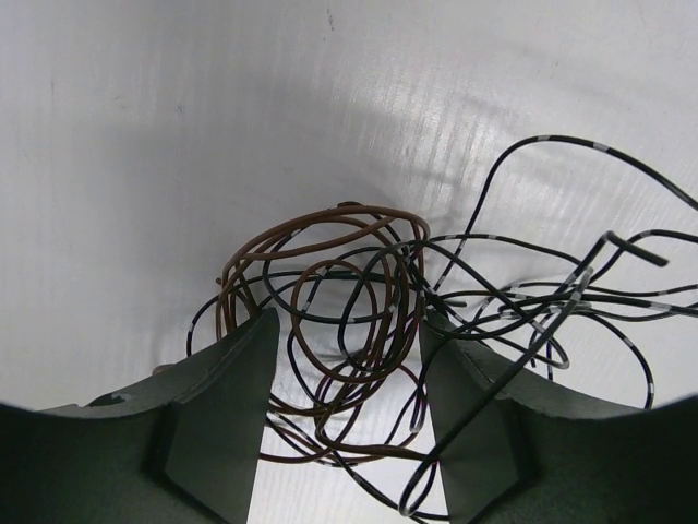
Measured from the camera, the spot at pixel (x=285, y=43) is 11.6 centimetres away.
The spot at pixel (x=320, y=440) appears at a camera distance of 16.6 centimetres.
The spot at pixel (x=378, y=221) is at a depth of 13.1 centimetres.
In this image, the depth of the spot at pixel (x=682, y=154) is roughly 13.9 centimetres.
